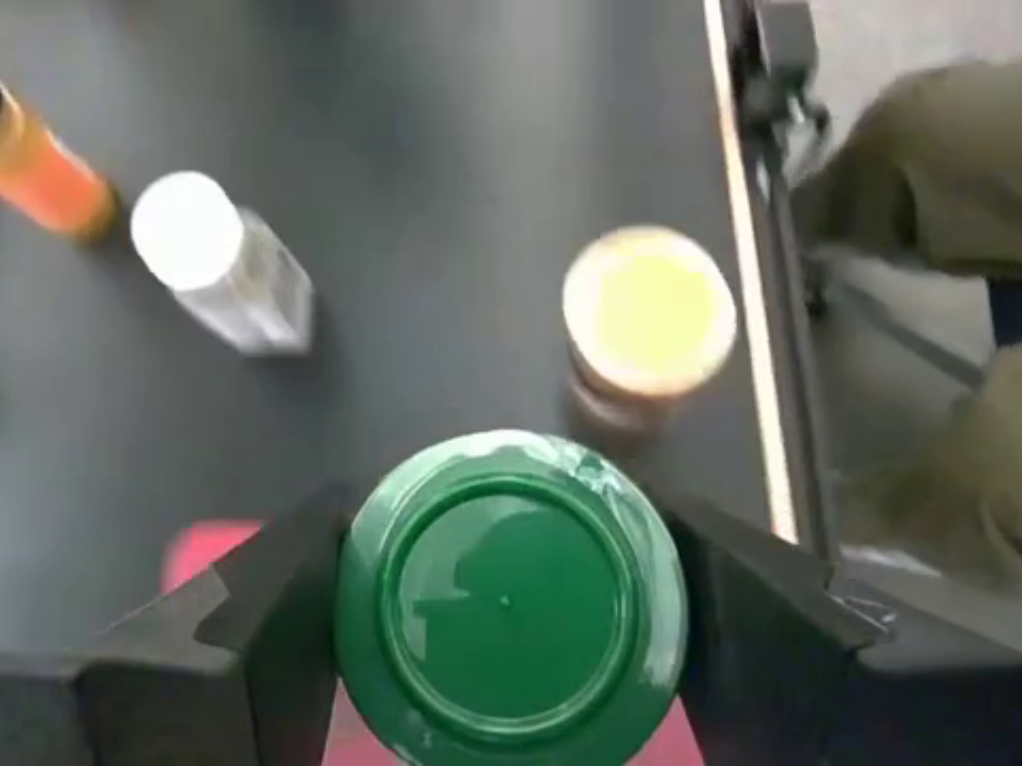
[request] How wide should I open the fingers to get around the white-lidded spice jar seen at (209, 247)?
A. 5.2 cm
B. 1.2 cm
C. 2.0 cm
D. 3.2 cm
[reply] A
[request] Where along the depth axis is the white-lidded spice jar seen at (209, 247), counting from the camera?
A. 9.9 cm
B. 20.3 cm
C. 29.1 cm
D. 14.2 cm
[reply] C
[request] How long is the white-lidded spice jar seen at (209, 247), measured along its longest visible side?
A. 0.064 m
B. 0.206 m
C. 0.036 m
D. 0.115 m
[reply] D
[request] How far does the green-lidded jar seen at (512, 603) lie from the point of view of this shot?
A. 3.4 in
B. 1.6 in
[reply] A
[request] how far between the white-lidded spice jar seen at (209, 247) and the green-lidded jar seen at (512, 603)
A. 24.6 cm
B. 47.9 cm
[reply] A
